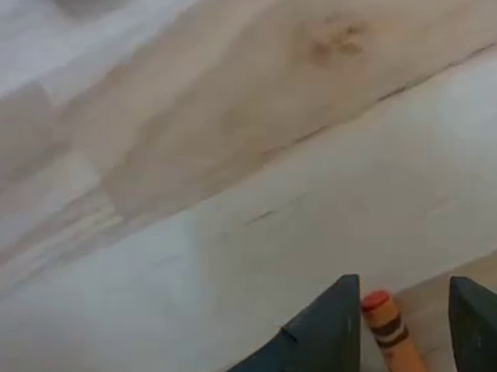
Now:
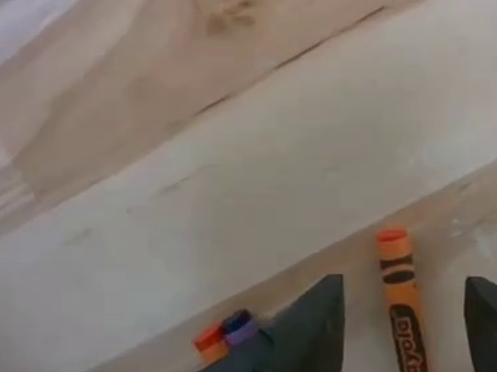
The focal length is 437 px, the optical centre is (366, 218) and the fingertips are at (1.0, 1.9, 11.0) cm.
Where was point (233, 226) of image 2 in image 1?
[321, 258]
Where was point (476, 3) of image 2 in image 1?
out of view
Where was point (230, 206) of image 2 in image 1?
[320, 238]
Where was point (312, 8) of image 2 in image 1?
[423, 39]
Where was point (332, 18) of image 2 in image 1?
[443, 51]
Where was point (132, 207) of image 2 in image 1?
[220, 234]
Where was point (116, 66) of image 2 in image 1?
[210, 91]
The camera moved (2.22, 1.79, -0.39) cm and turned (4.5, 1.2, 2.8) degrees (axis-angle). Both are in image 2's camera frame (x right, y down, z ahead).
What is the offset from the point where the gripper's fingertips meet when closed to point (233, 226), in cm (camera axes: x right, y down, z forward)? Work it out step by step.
Match in image 1: (321, 258)
Lens distortion: small
Corrected for the turn = (321, 258) rotated by (-4.5, -1.2, -2.8) degrees = (314, 295)
Disparity in x = 314 - 233 = 81 px
Pixels from centre = 314 - 366 = -52 px
Depth = (focal length × move right - pixels from centre × move ahead) / disparity = (437 × 2.22 - (-52) × (-0.39)) / 81 = (970.14 - 20.28) / 81 = 949.86 / 81 = 11.7 cm
Right of the camera = (x - centre x) × depth / focal length = (233 - 366) × 11.7 / 437 = -3.6 cm
Down from the camera = (y - centre y) × depth / focal length = (226 - 218) × 11.7 / 437 = 0.2 cm
From the fingertips = (right, down, depth) - fingertips = (-3.6, 0.2, 11.7) - (1.0, 1.9, 11.0) = (-4.6, -1.7, 0.7) cm
Between the fingers? maybe
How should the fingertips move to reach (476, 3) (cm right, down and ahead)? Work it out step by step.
Match in image 1: out of view, so can't triangulate
Depth ≈ 10.7 cm
Right of the camera = (x - centre x) × depth / focal length = (476 - 366) × 10.7 / 437 = 2.7 cm
Down from the camera = (y - centre y) × depth / focal length = (3 - 218) × 10.7 / 437 = -5.3 cm
From the fingertips = (right, down, depth) - fingertips = (2.7, -5.3, 10.7) - (1.0, 1.9, 11.0) = (1.7, -7.2, -0.3) cm
Between the fingers? no
